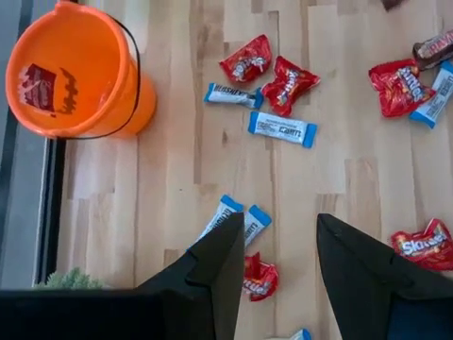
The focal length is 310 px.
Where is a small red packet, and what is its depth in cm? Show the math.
Pixel: (405, 93)
Edges: (394, 61), (411, 110)
Size in pixels = √((411 - 394)² + (110 - 61)²) = 52 px
True size ≈ 6.8 cm
Depth = focal length · true size / size in pixels = 310 · 6.8 / 52 = 40.5 cm
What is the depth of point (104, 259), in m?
0.469
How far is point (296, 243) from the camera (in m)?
0.419
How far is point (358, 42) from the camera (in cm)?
44.0
